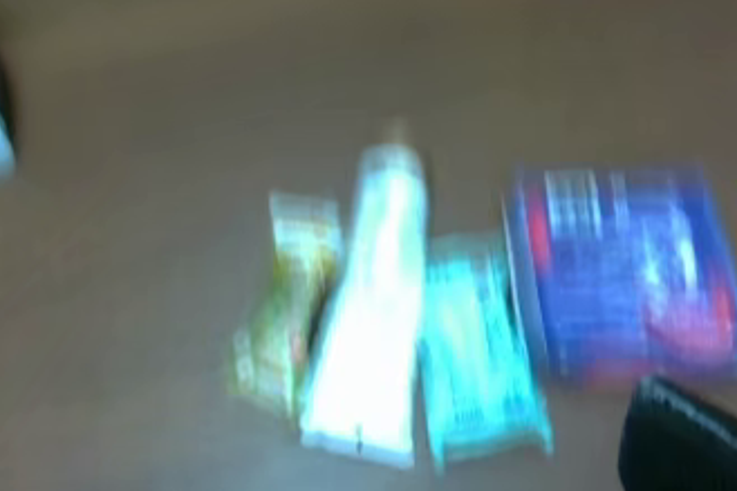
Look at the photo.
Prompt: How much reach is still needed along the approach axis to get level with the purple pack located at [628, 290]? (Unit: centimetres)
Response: I'd say 30.8 cm.

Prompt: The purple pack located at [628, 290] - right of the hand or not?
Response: Yes

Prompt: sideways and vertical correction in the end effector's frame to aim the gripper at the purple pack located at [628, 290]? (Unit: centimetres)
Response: It's 22.6 cm right and 20.0 cm down.

